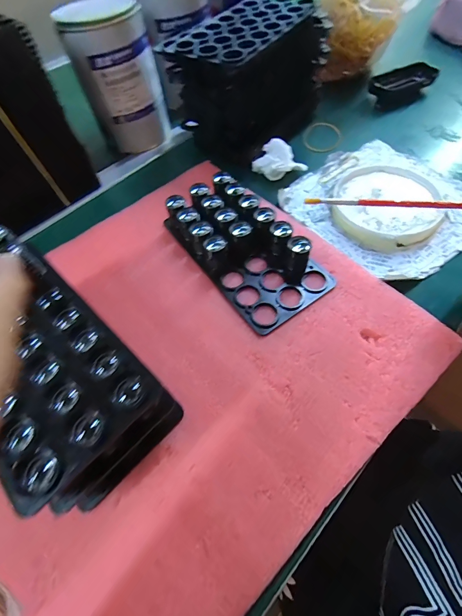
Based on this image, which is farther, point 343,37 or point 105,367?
point 343,37

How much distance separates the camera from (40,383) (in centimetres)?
20.2

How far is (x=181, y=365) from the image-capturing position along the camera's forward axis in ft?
0.895

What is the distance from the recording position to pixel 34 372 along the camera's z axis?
20.7 centimetres

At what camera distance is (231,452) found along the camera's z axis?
0.236 m

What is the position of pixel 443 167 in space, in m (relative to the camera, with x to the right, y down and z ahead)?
(0.279, -0.185, 0.400)

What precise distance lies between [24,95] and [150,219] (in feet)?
0.571

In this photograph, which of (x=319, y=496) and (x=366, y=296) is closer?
(x=319, y=496)

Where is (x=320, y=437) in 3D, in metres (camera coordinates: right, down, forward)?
(0.070, 0.101, 0.237)

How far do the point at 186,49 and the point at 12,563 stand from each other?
1.585ft

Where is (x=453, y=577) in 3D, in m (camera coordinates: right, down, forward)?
(0.167, 0.202, 0.228)

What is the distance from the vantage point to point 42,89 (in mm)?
329

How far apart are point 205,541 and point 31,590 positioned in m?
0.115

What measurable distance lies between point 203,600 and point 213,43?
495 mm

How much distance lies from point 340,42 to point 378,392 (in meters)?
0.528

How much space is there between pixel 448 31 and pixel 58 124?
72.2 centimetres

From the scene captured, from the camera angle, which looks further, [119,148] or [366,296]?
[119,148]

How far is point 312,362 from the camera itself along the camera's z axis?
0.882 ft

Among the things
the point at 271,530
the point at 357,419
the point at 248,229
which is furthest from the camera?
the point at 248,229

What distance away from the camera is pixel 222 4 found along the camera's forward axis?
1.609 feet

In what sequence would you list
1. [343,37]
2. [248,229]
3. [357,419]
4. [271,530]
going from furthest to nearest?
1. [343,37]
2. [248,229]
3. [357,419]
4. [271,530]

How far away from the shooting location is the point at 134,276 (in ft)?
1.090

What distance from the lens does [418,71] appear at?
0.498m
